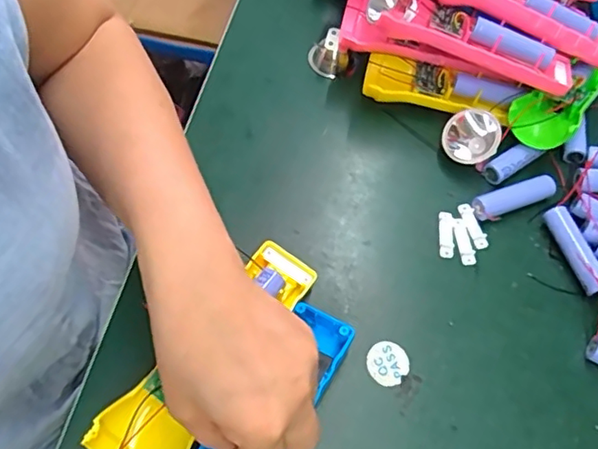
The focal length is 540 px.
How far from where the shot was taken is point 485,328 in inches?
14.43

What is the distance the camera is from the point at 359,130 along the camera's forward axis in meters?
0.45

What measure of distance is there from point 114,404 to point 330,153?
9.18 inches

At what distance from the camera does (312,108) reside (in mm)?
456

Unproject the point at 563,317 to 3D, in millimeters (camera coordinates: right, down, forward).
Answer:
(185, 65, 375)

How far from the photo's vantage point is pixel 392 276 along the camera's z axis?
382 mm

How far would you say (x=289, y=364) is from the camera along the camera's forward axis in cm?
26.0

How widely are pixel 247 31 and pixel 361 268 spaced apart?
0.25 meters

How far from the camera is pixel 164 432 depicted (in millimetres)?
321

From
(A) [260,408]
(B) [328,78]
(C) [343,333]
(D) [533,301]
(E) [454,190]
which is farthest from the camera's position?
(B) [328,78]

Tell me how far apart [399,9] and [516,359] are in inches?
10.58

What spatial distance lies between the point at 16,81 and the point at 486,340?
1.008 ft

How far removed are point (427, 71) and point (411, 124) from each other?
0.155 feet

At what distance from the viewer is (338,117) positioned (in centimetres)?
45.3

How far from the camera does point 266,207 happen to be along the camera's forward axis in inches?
15.94

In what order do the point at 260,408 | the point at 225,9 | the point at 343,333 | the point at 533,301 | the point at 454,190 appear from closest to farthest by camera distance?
the point at 260,408 → the point at 343,333 → the point at 533,301 → the point at 454,190 → the point at 225,9

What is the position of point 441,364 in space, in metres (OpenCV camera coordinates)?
(0.092, 0.090, 0.352)

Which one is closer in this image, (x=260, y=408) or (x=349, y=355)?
(x=260, y=408)

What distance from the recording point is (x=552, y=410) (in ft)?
1.13

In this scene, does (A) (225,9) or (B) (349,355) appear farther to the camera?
(A) (225,9)

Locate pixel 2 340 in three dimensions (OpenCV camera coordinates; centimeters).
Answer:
(-11.9, 4.6, 23.1)

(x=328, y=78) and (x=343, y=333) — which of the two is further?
(x=328, y=78)

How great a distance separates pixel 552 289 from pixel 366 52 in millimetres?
237
